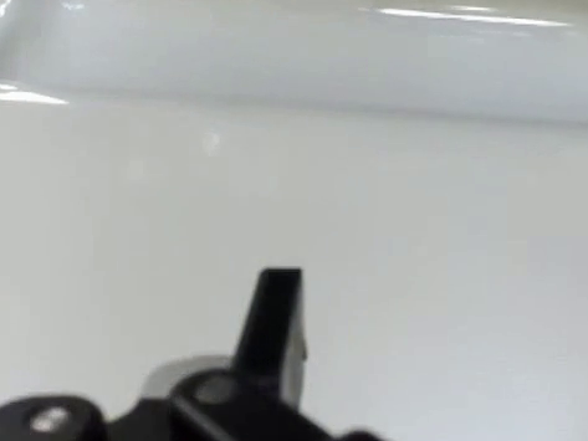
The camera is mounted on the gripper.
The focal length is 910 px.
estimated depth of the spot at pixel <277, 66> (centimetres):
40
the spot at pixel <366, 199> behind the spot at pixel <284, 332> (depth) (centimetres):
13
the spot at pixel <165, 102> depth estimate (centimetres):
29
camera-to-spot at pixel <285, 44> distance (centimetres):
41
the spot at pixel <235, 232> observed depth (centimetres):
26
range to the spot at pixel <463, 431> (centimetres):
23
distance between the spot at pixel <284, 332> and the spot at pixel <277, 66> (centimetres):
28
